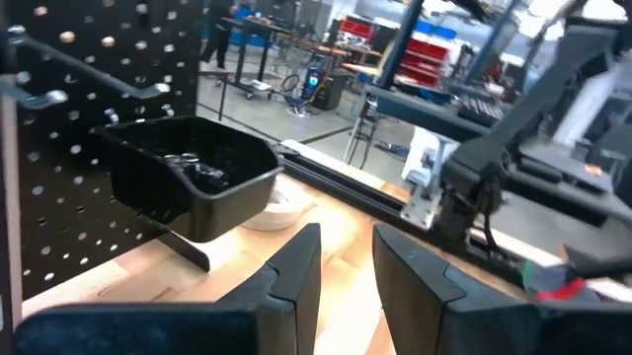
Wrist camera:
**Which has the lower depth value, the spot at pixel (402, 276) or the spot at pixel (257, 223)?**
The closer one is the spot at pixel (402, 276).

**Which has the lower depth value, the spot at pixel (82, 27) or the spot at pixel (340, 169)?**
The closer one is the spot at pixel (82, 27).

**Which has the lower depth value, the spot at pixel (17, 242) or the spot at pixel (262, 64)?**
The closer one is the spot at pixel (17, 242).

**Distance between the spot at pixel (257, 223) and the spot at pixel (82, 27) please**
About 10.9 in, straight-line.

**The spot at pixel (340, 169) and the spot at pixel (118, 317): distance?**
Looks like 25.5 in.

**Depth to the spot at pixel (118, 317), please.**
I'd estimate 1.4 in.

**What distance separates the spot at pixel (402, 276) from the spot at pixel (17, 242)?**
Just about 8.3 in.

